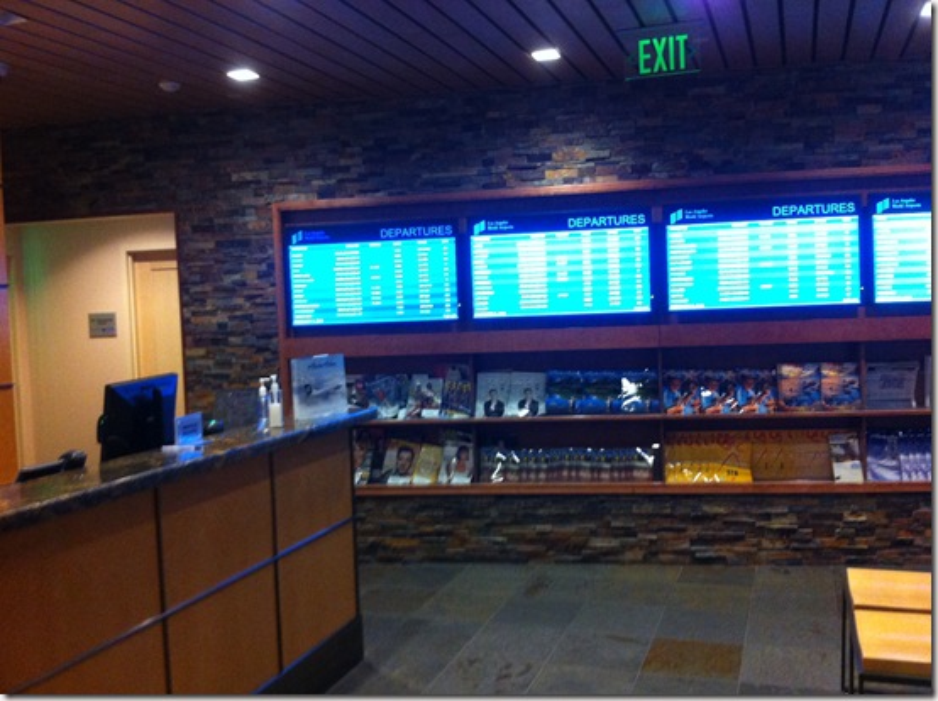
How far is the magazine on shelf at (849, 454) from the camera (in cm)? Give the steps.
Edges: (842, 432), (849, 483)
Actual size ≈ 31.2 cm
Size in the image = √((849 − 842)² + (483 − 432)²) = 51 px
Focal length ≈ 1000 px
Distance from the camera = focal length × actual size ÷ size in the image = 1000 × 31.2 ÷ 51 = 611.8 cm
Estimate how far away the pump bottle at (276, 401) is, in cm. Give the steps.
Edges: (275, 374), (276, 428)
Actual size ≈ 23.2 cm
Size in the image = √((276 − 275)² + (428 − 374)²) = 54 px
Distance from the camera = focal length × actual size ÷ size in the image = 1000 × 23.2 ÷ 54 = 429.6 cm
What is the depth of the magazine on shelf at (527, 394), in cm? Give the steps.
Edges: (525, 372), (525, 416)
Actual size ≈ 28.4 cm
Size in the image = 416 − 372 = 44 px
Distance from the camera = focal length × actual size ÷ size in the image = 1000 × 28.4 ÷ 44 = 645.5 cm
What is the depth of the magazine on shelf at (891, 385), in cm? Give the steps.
Edges: (864, 385), (916, 385)
Actual size ≈ 31.3 cm
Size in the image = 916 − 864 = 52 px
Distance from the camera = focal length × actual size ÷ size in the image = 1000 × 31.3 ÷ 52 = 601.9 cm
